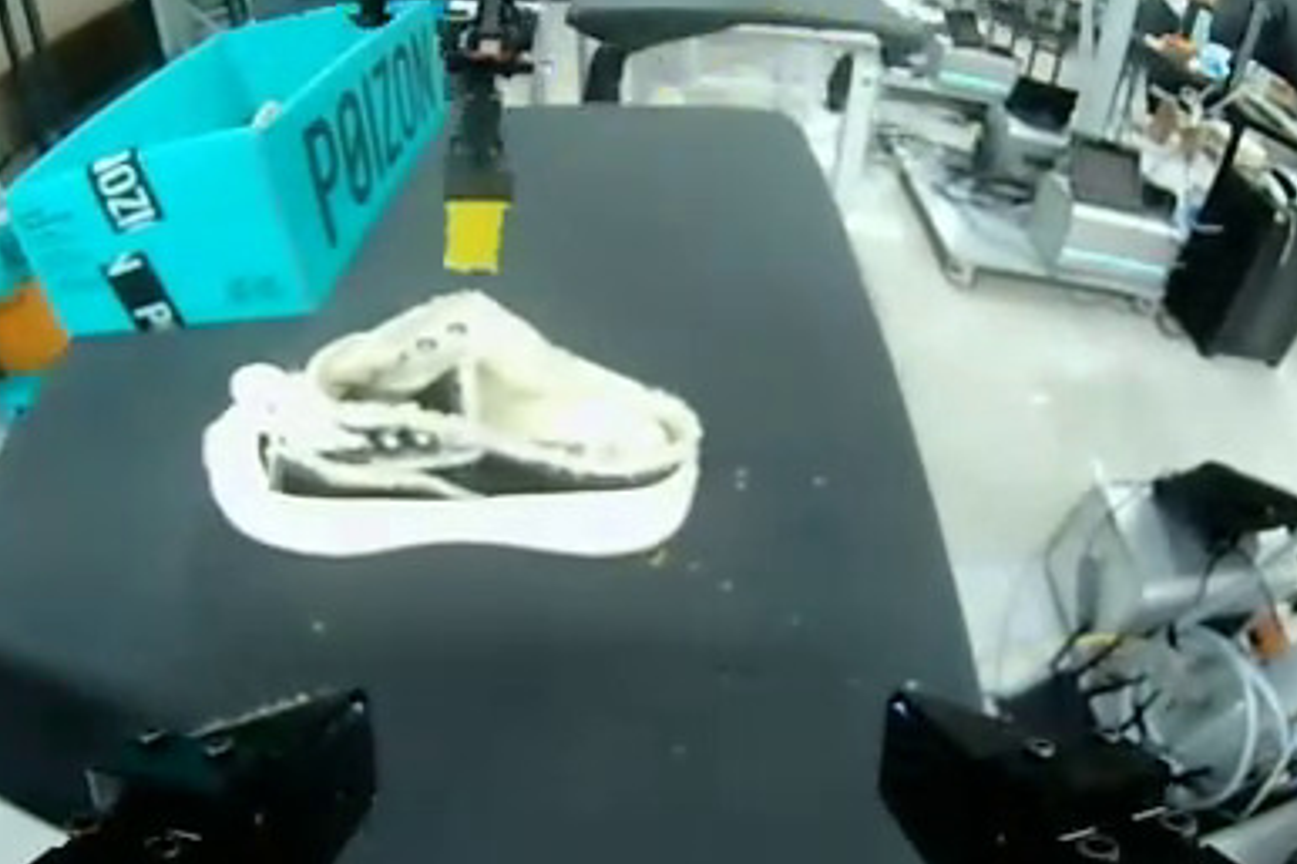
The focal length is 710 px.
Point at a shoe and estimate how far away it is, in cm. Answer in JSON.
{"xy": [445, 421], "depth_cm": 29.4}
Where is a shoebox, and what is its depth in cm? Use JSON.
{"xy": [220, 193], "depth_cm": 40.3}
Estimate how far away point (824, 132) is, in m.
1.607
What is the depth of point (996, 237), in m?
1.786
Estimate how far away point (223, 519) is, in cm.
36.6
